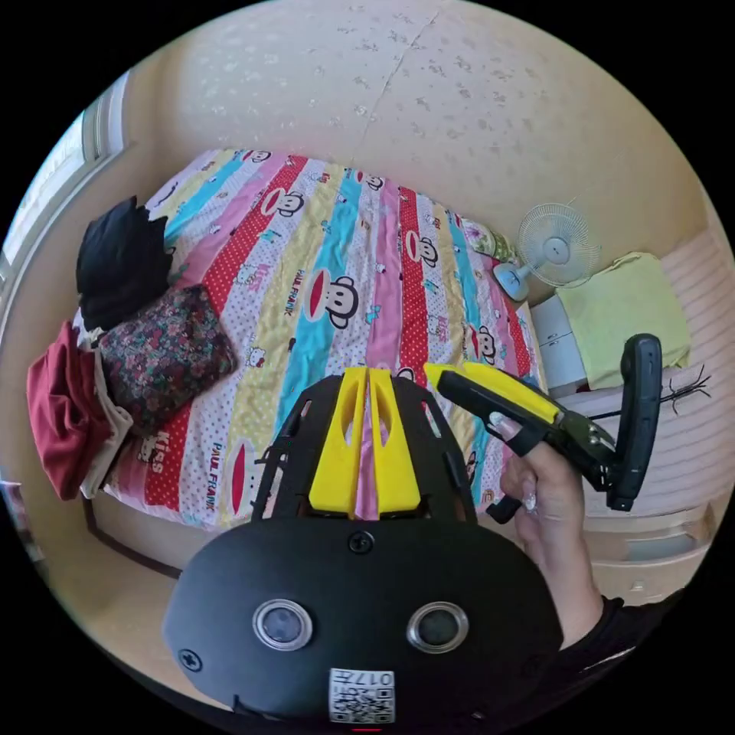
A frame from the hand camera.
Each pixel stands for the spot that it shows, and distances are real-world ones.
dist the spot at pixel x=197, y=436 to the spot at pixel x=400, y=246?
37.5 in
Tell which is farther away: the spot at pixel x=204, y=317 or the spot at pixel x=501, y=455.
the spot at pixel x=501, y=455
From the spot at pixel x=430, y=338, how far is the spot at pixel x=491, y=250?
33.1 in
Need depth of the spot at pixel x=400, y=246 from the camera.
31.6 in
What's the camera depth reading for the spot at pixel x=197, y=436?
15.4 in
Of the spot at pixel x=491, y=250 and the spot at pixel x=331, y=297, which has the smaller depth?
the spot at pixel x=331, y=297
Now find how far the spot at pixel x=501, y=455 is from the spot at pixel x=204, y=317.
41.5 in
